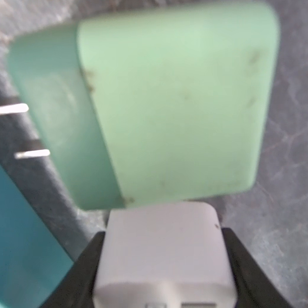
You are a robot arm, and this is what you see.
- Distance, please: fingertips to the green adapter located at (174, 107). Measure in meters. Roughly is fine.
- 0.08 m
